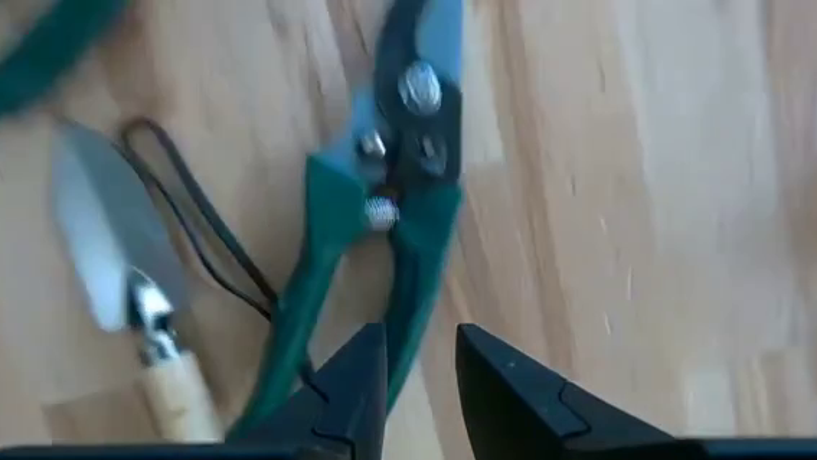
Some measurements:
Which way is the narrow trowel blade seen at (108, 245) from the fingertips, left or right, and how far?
0.101 metres to the left.
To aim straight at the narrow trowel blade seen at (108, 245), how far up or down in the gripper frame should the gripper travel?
0.007 metres up.
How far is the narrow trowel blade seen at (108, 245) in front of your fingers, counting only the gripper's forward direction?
0.048 metres.
